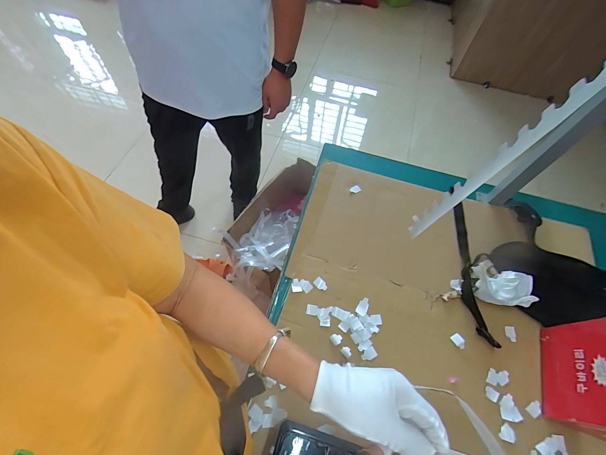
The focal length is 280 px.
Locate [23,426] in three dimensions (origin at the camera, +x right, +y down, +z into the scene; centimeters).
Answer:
(-12.5, 8.9, 12.7)

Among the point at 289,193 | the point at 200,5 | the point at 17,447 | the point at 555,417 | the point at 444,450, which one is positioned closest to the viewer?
the point at 17,447

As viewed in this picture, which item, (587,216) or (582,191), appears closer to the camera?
(587,216)

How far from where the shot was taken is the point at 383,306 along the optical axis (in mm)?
541

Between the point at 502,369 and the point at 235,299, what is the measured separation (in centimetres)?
48.3

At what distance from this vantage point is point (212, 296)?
33.4cm

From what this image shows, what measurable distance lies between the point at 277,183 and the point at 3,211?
1.258 meters

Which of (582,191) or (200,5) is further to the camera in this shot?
(582,191)

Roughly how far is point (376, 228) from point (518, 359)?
1.138 ft

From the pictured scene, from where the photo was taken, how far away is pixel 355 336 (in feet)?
1.703

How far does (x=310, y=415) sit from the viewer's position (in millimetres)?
455

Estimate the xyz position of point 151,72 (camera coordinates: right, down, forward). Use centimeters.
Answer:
(-36.9, -37.6, 69.2)

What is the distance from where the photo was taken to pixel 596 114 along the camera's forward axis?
44.7cm

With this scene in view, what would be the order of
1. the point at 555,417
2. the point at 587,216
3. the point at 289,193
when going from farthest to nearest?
the point at 289,193
the point at 587,216
the point at 555,417

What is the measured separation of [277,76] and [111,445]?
0.820 meters

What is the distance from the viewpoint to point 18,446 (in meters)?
0.126

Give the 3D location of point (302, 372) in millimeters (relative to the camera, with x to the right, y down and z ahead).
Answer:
(0, 148, 291)

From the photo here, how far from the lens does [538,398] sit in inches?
18.51

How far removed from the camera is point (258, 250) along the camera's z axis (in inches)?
42.71

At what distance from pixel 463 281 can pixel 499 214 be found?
0.206 m

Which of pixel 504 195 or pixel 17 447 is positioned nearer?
pixel 17 447

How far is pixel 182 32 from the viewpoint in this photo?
1.953 ft

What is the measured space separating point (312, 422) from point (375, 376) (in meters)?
0.238
